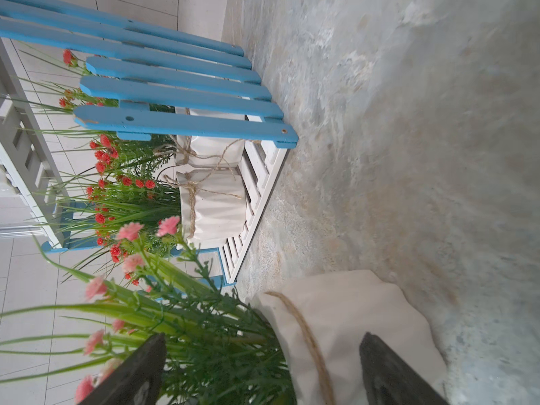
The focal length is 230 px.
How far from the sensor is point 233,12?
1.172ft

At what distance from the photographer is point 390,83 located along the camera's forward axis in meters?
0.14

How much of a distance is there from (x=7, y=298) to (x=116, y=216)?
0.78 metres

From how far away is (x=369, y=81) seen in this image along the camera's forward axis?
0.15 meters

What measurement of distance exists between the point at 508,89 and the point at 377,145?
0.193ft

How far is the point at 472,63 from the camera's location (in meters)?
0.10

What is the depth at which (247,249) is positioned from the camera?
0.36m

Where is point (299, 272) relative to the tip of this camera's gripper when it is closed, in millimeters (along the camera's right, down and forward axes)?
(32, 13, 139)

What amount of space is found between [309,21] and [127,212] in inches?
9.59

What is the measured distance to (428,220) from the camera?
0.12m

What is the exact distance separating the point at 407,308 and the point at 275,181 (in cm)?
17.5

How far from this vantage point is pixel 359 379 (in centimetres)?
9.6

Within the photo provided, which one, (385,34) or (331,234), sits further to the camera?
(331,234)

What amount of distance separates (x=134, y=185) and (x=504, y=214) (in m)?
0.28

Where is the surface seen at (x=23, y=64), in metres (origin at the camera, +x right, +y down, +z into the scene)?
(-0.432, -0.225, 0.393)

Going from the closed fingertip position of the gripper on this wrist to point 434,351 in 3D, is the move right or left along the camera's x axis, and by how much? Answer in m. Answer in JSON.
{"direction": "right", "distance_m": 0.085}

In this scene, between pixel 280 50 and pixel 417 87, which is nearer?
pixel 417 87

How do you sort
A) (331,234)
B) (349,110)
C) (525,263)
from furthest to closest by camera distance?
(331,234) > (349,110) > (525,263)

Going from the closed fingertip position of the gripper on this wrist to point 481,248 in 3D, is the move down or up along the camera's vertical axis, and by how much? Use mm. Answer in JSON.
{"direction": "up", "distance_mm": 36}

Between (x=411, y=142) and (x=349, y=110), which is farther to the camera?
(x=349, y=110)

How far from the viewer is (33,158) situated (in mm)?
306

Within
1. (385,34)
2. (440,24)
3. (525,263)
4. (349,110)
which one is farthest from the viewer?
(349,110)

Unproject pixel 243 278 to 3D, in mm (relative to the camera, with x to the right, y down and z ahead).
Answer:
(-46, 124, 384)

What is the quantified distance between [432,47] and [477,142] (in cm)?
5.0

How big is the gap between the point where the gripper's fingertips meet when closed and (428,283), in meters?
0.09

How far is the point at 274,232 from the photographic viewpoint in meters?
0.28

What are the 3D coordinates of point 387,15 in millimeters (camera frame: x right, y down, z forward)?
(67, -99, 136)
